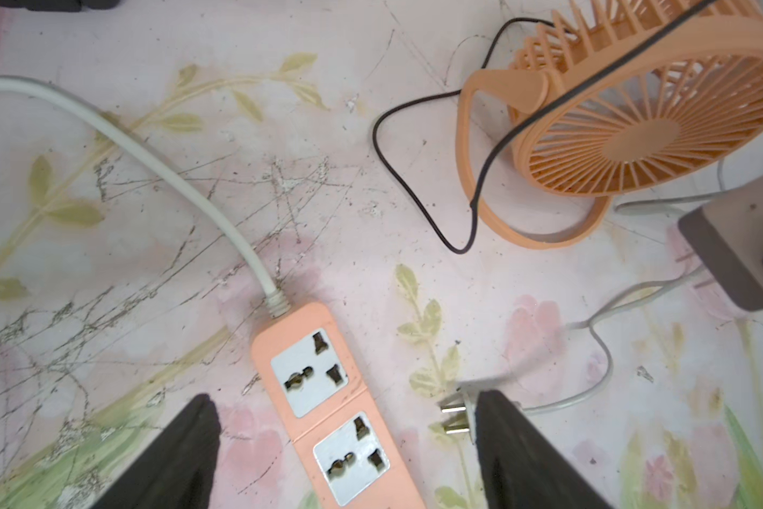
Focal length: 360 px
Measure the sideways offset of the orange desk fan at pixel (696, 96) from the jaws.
177 mm to the right to line up with the orange desk fan at pixel (696, 96).
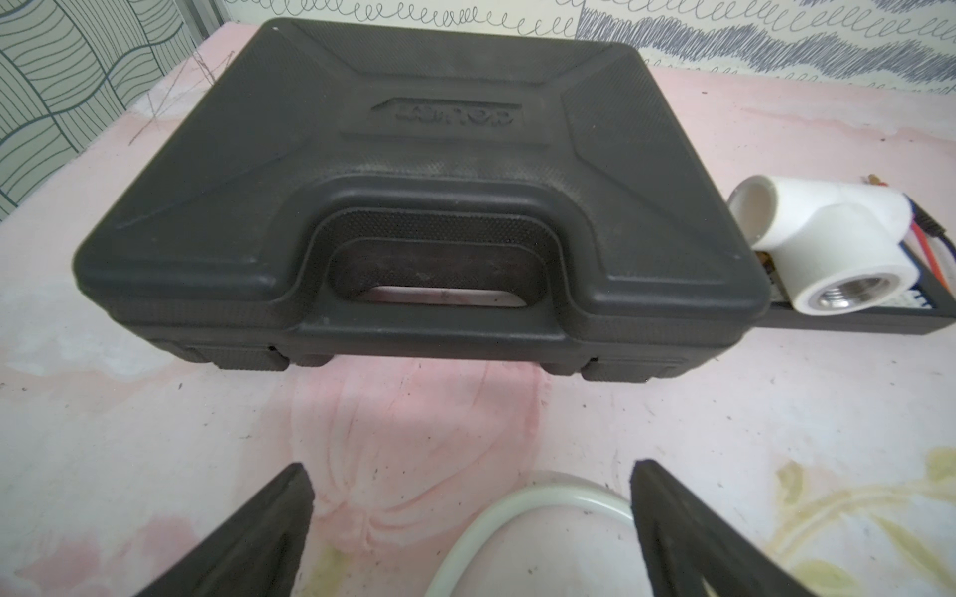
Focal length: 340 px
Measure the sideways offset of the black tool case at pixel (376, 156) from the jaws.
37 mm to the left to line up with the black tool case at pixel (376, 156).
